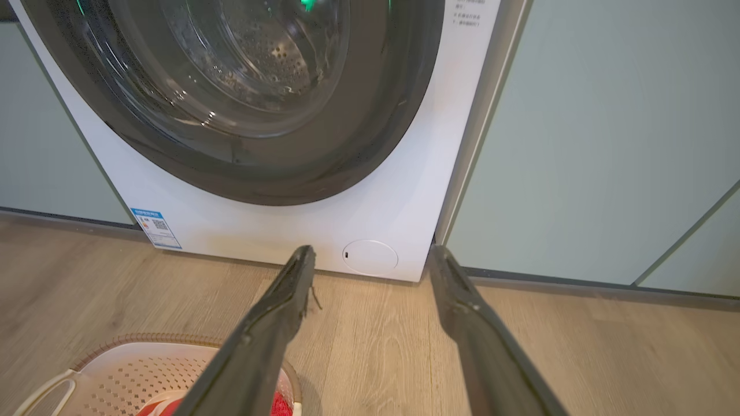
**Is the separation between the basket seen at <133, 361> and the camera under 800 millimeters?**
yep

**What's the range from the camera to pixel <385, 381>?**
Roughly 483 millimeters from the viewpoint.

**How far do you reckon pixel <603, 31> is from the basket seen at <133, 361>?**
Straight line: 702 millimeters.

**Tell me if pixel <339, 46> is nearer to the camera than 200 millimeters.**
nope

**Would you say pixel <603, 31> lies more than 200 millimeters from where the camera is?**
yep

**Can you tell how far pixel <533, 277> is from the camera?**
593 millimeters.

